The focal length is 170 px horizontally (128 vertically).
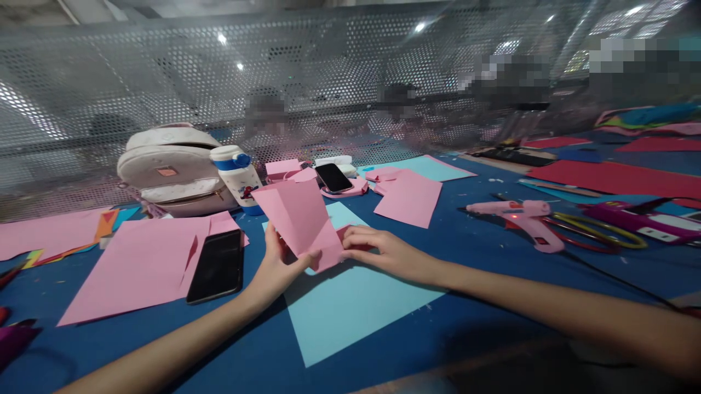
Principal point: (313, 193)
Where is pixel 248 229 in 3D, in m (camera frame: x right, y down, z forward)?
(-0.156, 0.114, 0.410)

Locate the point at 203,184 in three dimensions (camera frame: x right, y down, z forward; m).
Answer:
(-0.250, -0.028, 0.388)

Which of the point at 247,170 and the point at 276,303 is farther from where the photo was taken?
the point at 247,170

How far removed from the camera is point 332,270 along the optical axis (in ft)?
0.915

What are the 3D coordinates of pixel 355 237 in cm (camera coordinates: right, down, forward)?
(6.1, 8.4, 24.4)

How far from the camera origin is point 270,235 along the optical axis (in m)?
0.270

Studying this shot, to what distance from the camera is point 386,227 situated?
0.346 meters

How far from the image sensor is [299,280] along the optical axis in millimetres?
267

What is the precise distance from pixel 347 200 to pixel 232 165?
0.977 feet

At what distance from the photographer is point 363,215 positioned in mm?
394

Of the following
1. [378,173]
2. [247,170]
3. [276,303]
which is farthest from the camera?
[378,173]

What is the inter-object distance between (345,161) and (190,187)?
1.463ft

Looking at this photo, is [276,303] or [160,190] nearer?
[276,303]

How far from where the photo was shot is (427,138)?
0.779 metres

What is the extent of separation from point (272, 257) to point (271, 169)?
1.221 ft

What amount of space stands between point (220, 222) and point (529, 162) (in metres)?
1.032

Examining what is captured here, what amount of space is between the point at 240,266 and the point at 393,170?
495 mm

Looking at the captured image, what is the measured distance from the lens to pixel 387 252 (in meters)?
0.221

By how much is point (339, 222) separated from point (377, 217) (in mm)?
87

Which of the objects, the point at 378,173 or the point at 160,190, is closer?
the point at 160,190

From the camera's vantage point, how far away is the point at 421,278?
0.204 meters

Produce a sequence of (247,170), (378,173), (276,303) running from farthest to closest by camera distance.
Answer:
(378,173) > (247,170) > (276,303)

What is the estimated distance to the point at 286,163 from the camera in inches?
21.42
